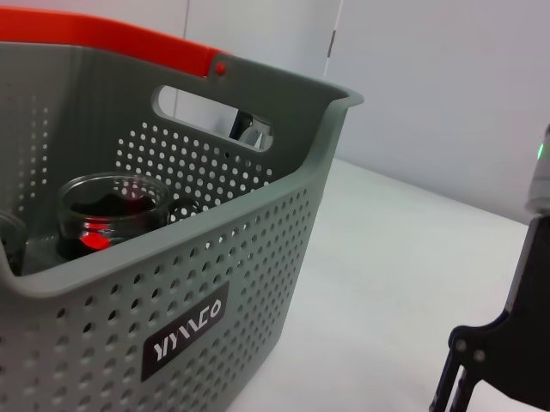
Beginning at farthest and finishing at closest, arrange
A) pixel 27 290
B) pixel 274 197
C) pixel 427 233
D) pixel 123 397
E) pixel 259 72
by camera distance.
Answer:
pixel 427 233, pixel 259 72, pixel 274 197, pixel 123 397, pixel 27 290

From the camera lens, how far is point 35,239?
44.8 centimetres

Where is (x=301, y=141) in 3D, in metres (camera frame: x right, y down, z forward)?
(0.023, -0.049, 0.375)

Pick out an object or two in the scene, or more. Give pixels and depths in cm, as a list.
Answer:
- orange handle (111, 45): 42.6 cm

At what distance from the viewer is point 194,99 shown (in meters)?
0.61

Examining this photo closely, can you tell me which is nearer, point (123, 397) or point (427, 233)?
point (123, 397)

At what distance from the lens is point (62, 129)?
43.1cm

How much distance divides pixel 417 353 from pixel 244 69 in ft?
0.85

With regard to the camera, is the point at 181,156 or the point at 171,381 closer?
the point at 171,381

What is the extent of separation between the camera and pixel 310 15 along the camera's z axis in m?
0.78

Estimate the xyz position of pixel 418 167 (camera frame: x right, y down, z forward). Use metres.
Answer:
(0.249, -0.069, 0.872)

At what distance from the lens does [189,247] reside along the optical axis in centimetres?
20.3

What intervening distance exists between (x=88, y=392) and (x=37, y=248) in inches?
11.58

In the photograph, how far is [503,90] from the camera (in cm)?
78.7

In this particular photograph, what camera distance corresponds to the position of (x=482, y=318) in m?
0.49

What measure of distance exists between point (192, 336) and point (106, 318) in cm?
6.2

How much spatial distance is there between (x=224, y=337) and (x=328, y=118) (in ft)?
0.43

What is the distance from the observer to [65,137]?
43.5 cm
